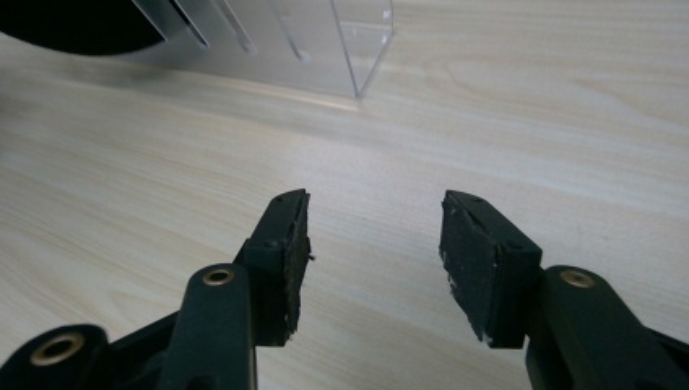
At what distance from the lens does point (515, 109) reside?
7.59 inches

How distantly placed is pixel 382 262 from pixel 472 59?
137 mm

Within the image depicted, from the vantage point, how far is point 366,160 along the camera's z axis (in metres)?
0.199

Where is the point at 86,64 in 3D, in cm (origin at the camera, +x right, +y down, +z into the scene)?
(-22.9, -11.6, 31.2)

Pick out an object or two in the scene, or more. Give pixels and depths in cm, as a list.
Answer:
- stand (325, 41): 18.5 cm
- cap (77, 28): 20.6 cm

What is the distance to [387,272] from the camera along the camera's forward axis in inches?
6.61

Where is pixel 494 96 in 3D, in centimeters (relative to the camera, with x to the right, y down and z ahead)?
(8.5, -5.5, 19.9)

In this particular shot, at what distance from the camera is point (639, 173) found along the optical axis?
163mm

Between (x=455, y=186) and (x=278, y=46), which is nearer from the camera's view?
(x=455, y=186)

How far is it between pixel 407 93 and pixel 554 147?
3.38 inches

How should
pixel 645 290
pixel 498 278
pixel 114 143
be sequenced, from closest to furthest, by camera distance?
pixel 498 278 → pixel 645 290 → pixel 114 143

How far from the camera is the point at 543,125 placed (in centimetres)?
18.4

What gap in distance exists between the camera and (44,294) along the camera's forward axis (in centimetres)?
20.6

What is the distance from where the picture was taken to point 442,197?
0.587ft

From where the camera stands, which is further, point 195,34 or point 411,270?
point 195,34

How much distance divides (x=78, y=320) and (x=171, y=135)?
12.5 cm

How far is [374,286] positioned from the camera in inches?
6.54

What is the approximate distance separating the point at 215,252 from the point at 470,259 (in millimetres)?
150
